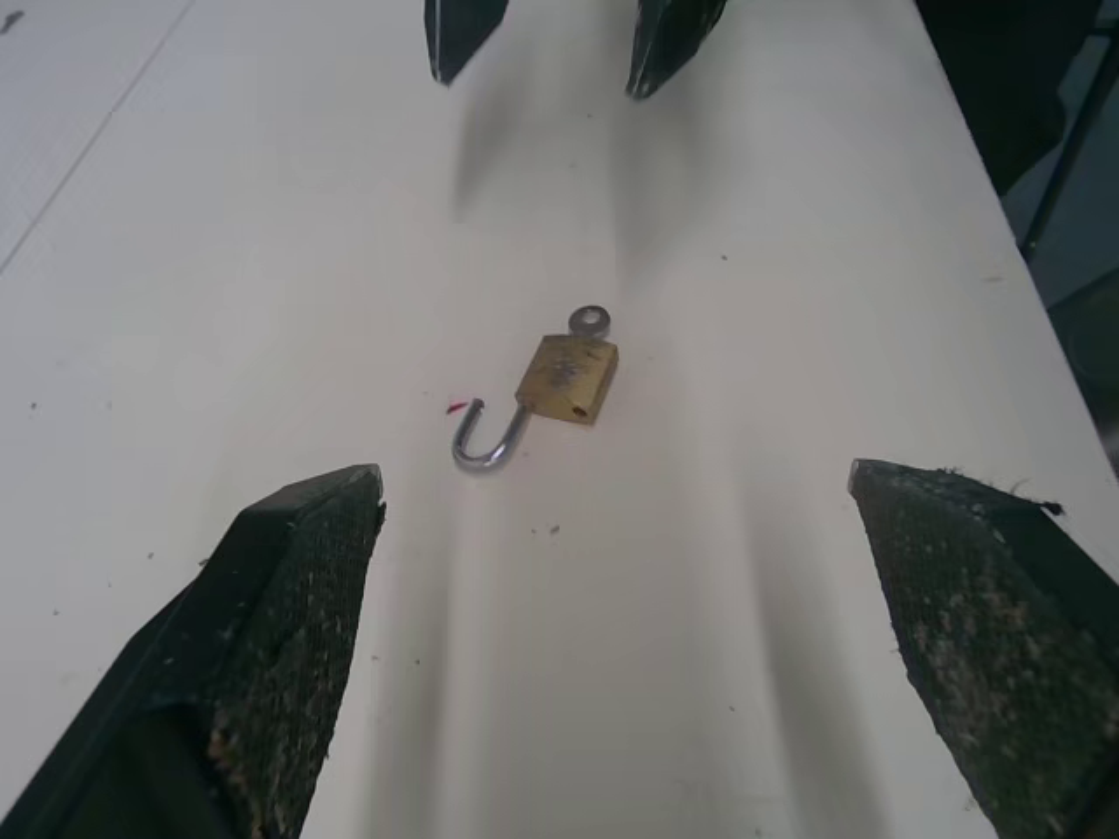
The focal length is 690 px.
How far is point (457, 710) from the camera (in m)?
0.156
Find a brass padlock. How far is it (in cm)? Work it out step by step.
Pixel: (569, 374)
Endpoints: (467, 469), (610, 343)
Apparent size = √((610 − 467)² + (469 − 343)²) = 191 px
Actual size ≈ 5.3 cm
Depth = focal length × actual size ÷ apparent size = 690 × 5.3 ÷ 191 = 19.1 cm
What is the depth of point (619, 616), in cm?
16.1
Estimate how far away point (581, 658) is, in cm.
15.7
